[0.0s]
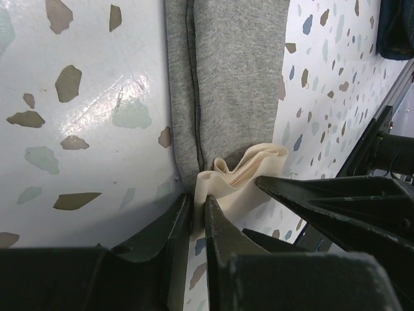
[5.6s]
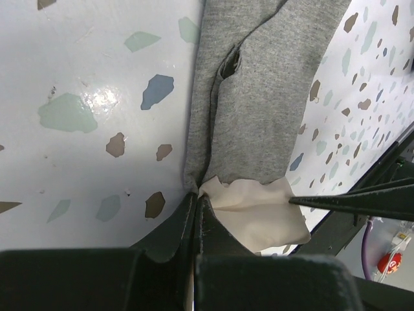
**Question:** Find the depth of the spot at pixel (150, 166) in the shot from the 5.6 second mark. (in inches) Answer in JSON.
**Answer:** {"answer_in": 5}

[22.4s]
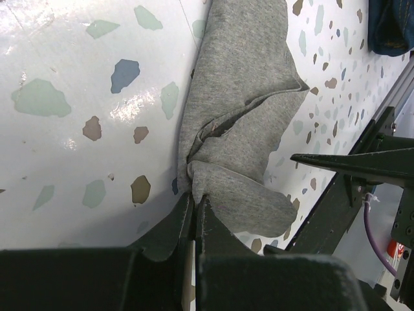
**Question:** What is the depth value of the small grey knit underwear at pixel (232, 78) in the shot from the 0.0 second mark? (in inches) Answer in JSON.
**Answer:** {"answer_in": 6}

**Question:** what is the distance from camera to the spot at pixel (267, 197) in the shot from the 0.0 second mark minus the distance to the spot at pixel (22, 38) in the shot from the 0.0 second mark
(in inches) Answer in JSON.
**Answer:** {"answer_in": 4}

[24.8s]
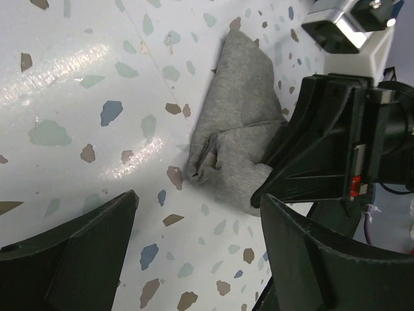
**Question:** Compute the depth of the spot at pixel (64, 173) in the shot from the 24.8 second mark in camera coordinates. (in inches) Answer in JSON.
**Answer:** {"answer_in": 6}

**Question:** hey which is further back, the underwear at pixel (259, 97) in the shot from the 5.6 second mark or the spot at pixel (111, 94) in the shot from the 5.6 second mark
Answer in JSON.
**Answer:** {"answer": "underwear at pixel (259, 97) in the shot from the 5.6 second mark"}

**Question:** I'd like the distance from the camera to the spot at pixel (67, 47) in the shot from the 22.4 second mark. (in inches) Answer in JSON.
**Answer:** {"answer_in": 4}

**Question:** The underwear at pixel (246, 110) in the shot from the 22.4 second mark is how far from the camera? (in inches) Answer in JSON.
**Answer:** {"answer_in": 7}

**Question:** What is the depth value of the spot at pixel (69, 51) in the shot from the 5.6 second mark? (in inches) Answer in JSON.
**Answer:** {"answer_in": 3}

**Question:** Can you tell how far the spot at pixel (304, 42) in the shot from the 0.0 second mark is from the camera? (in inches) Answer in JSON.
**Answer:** {"answer_in": 8}

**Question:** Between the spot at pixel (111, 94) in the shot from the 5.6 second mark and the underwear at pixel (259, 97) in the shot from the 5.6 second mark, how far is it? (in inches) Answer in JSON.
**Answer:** {"answer_in": 3}

